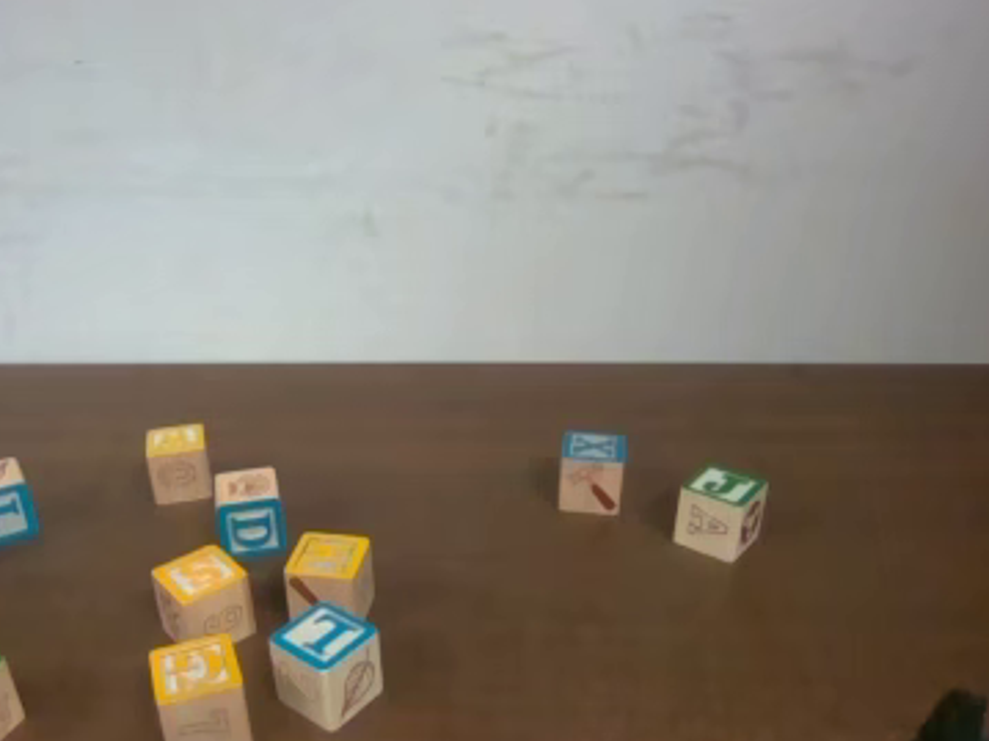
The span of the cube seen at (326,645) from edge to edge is 46 millimeters.
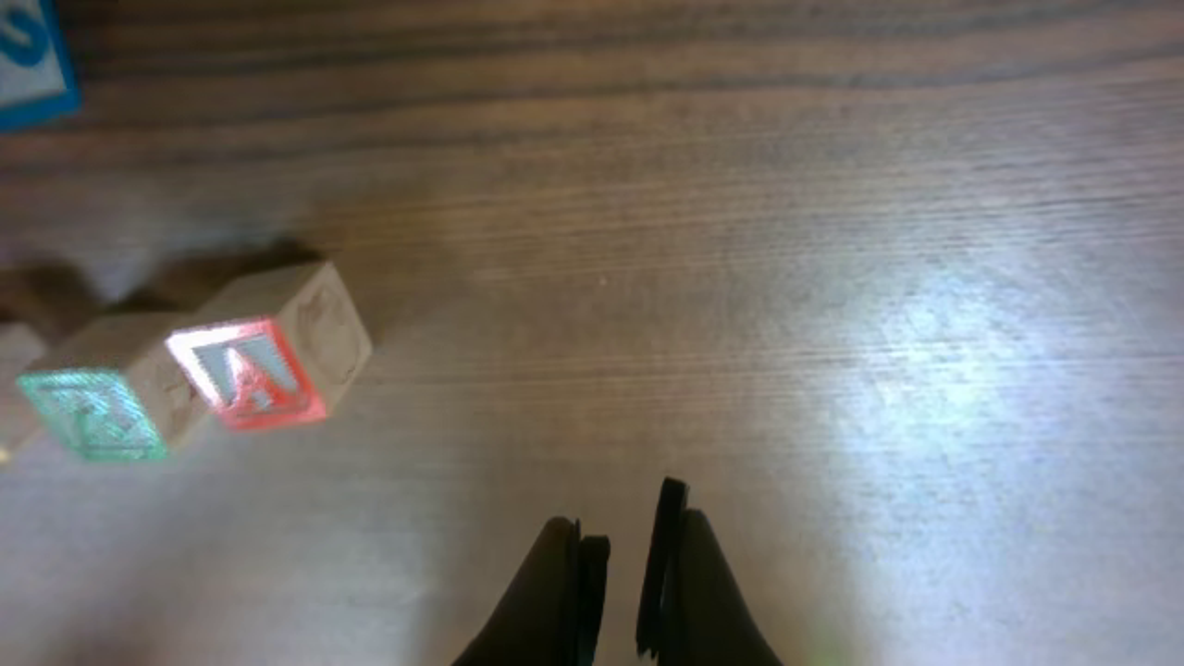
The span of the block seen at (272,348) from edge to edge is 43 millimeters.
